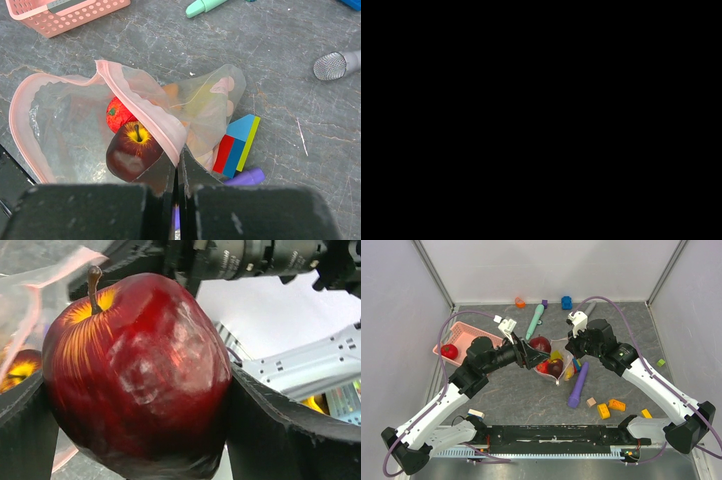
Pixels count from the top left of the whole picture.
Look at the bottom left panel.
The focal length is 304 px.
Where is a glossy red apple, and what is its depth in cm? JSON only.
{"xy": [137, 375], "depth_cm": 9.5}
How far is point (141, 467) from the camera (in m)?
0.105
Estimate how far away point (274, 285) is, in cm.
73.3
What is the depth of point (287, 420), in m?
0.076
